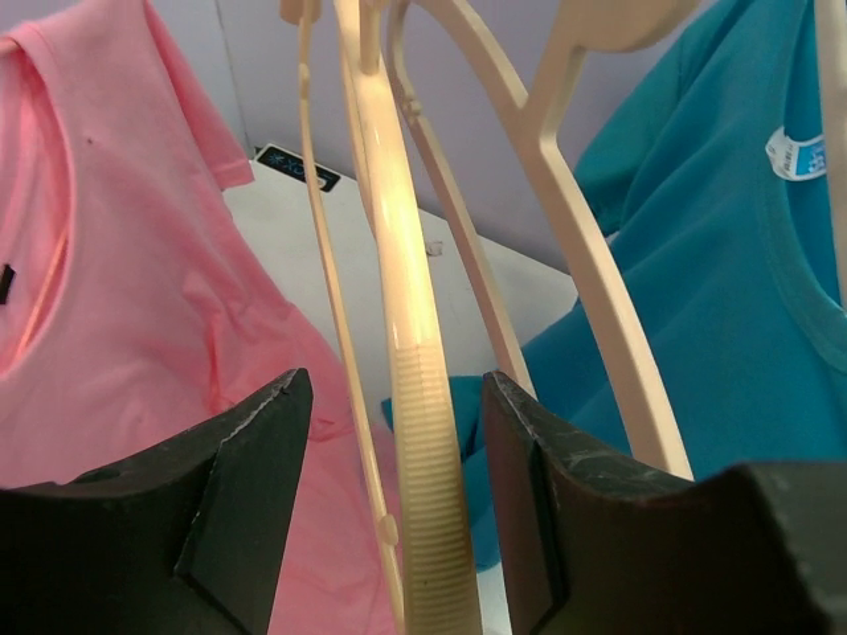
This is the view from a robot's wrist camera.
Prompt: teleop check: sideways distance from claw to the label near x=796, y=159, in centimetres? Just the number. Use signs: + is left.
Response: -15.8

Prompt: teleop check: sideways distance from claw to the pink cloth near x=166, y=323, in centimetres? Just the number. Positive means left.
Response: 17.7

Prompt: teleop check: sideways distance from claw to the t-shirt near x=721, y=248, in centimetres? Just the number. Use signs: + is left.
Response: -13.9

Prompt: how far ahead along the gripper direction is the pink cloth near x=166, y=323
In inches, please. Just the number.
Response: 6.1

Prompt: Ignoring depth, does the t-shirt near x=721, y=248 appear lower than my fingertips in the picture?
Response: no

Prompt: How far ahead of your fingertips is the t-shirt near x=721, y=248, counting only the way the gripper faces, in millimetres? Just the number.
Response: 87

